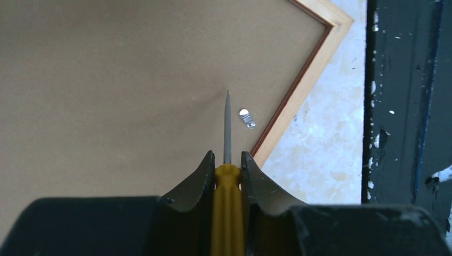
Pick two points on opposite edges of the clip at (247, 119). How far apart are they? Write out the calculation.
Real size ≈ 2.3 cm
Opposite edges: (241, 109), (253, 128)
Size in the image = √((253 - 241)² + (128 - 109)²) = 22 px
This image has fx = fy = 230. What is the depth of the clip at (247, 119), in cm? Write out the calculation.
Distance = focal length · real size / size in the image = 230 · 2.3 / 22 = 24.0 cm
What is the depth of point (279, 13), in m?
0.203
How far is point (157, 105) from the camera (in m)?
0.217
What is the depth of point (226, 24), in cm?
19.9
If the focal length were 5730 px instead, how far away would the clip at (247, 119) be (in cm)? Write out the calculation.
Distance = focal length · real size / size in the image = 5730 · 2.3 / 22 = 599.0 cm
